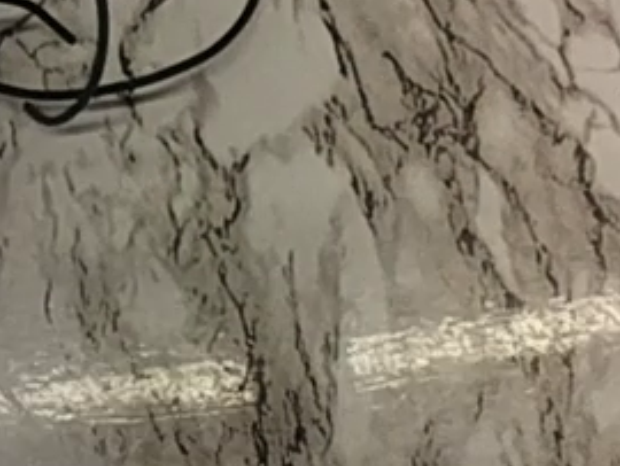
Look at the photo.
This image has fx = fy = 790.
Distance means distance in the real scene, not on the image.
Pixel (483, 439) and pixel (568, 306) sit about 29 mm from each other.
From the viewpoint of this photo, pixel (568, 306) is 144 mm away.
As the crow flies, pixel (233, 37) to pixel (609, 63) is 76 mm.
